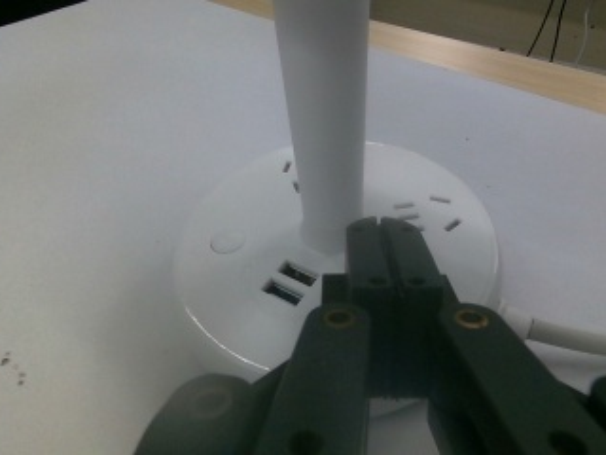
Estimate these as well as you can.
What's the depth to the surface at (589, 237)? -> ~16.9 centimeters
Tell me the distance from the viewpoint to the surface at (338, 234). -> ~13.5 centimeters
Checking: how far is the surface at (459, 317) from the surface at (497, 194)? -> ~14.7 centimeters
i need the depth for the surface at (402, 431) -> ~12.4 centimeters
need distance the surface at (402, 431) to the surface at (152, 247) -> ~13.1 centimeters
